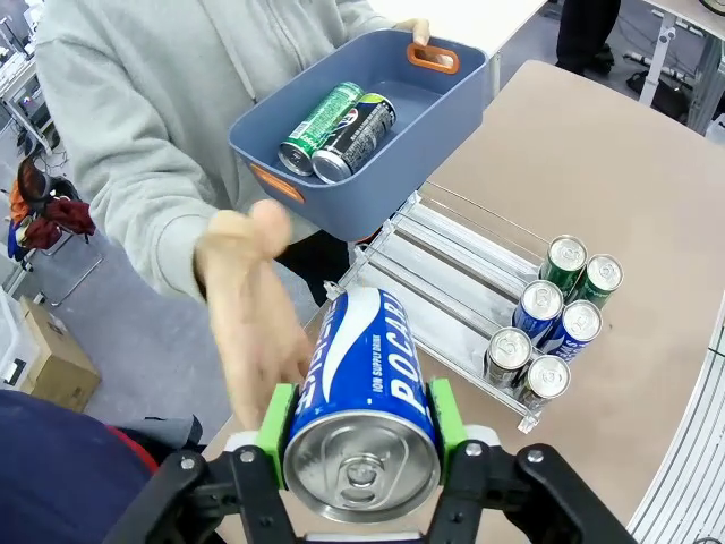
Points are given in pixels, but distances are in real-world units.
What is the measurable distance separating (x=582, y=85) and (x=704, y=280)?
20.77 inches

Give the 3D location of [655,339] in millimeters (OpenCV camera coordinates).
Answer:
(461, 102, 526)

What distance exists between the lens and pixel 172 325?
1.76 metres

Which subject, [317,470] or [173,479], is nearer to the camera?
[173,479]

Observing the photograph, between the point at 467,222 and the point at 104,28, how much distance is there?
61.9 centimetres

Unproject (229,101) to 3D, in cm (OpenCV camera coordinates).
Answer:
(-17.6, -22.7, 48.1)

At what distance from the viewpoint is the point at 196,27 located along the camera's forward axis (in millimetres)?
404

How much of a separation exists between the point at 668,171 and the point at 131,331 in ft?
7.12

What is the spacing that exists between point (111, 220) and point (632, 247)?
768 mm

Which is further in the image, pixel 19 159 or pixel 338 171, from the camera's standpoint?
pixel 19 159

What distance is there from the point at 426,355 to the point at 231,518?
1.313 feet

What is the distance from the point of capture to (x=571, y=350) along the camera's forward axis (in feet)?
1.50

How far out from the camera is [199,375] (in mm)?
1622

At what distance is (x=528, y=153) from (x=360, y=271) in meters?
0.40

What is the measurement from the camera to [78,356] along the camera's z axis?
5.456 ft

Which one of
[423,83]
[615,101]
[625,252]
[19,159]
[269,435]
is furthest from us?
[19,159]

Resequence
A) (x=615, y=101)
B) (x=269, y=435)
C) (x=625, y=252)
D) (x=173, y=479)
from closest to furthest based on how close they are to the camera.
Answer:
(x=173, y=479) < (x=269, y=435) < (x=625, y=252) < (x=615, y=101)

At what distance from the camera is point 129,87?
39.0 cm

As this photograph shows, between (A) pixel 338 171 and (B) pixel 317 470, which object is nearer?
(B) pixel 317 470

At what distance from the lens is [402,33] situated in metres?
0.48

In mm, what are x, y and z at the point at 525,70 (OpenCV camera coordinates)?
(386, -491, 844)

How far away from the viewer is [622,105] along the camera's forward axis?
2.447 ft

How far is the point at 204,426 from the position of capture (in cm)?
151.2
